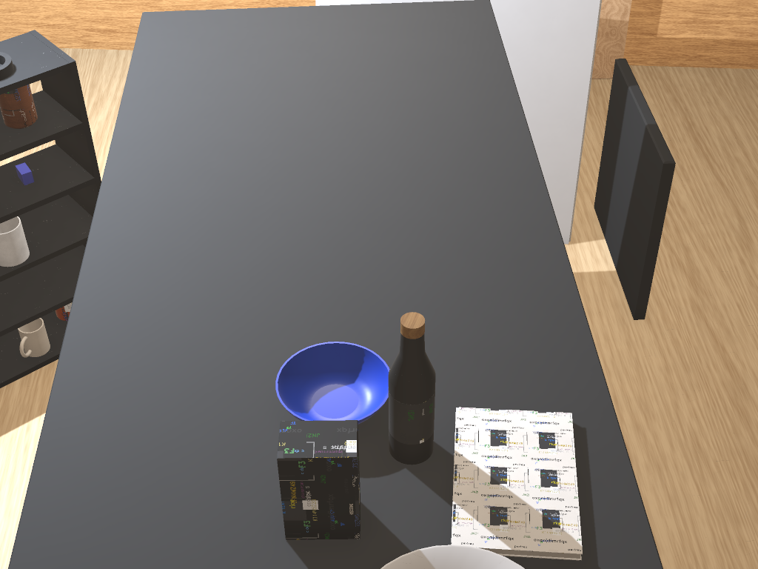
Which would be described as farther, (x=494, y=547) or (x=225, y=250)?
(x=225, y=250)

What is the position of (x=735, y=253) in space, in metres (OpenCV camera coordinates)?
(1.054, -0.093, 3.200)

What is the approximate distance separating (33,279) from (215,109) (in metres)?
1.003

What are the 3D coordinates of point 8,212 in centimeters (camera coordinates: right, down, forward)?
(-87.9, -17.1, 256.7)

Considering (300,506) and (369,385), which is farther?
(369,385)

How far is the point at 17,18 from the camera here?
4.149 m

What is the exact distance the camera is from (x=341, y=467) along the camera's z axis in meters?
1.257

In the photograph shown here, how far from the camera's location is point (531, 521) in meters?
1.348

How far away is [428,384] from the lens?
135.3 cm

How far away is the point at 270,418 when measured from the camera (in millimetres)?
1503

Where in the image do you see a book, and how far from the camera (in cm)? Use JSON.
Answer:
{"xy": [516, 484], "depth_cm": 139.3}

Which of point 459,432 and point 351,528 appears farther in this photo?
point 459,432

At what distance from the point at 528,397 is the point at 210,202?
695 mm

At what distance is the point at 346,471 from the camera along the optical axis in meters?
1.262

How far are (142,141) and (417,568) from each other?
1.088 meters

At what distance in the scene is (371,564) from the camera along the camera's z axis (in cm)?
131.8

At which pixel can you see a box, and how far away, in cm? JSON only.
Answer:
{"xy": [320, 479], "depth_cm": 127.1}

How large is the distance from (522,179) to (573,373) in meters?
0.491

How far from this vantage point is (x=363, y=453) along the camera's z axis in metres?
1.452
